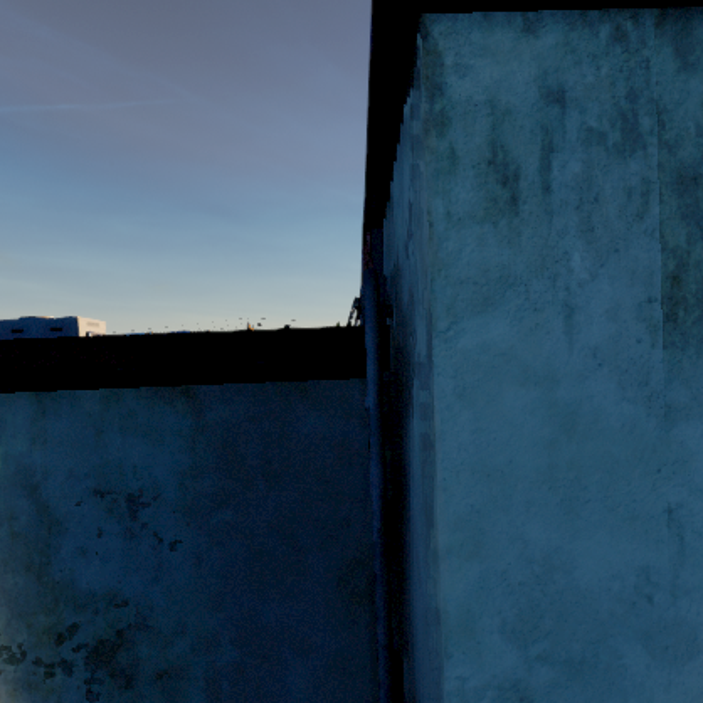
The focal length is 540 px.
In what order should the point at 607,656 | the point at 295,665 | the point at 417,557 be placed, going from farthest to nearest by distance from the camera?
the point at 295,665
the point at 417,557
the point at 607,656

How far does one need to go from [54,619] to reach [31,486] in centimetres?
69

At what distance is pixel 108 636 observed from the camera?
2.73 m

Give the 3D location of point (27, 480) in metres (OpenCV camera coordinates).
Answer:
(-1.64, 0.66, 2.76)

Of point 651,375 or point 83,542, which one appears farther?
point 83,542

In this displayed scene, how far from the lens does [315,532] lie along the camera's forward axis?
2730mm

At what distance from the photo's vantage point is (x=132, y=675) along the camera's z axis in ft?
8.92

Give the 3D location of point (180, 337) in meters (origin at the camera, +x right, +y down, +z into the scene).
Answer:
(-0.84, -0.06, 2.69)

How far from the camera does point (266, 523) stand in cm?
273

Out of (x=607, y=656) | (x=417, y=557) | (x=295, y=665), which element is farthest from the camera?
(x=295, y=665)

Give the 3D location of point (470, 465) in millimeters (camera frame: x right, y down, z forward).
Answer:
(258, 248, 1145)

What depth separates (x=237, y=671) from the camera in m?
2.71

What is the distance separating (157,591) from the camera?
273 cm

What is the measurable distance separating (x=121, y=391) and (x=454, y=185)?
2190 millimetres

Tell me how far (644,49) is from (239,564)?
2629mm

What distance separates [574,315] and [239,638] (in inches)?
96.4

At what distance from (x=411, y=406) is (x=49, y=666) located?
8.16 feet

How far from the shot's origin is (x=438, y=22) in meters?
1.18

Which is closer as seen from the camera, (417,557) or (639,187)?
(639,187)

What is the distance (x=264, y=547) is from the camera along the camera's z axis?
8.96ft

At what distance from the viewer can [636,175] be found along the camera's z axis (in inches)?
45.7

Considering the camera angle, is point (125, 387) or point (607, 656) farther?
point (125, 387)

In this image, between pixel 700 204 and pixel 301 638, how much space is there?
2.59 metres
